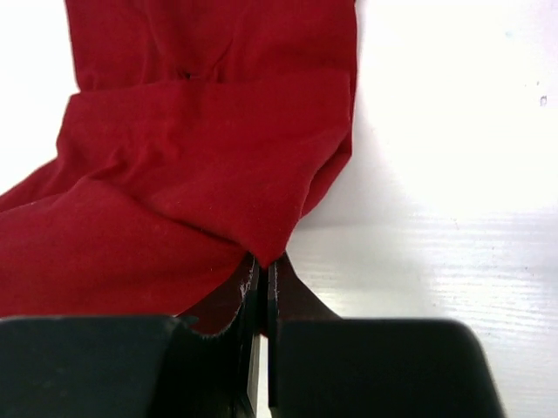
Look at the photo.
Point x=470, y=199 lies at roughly 9 inches from the camera.
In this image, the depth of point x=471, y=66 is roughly 8 inches.
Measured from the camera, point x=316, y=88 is 9 inches away.
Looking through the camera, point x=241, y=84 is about 10 inches away.
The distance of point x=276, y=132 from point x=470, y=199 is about 5 inches.
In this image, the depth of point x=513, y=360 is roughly 8 inches.
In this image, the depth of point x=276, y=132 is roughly 9 inches.
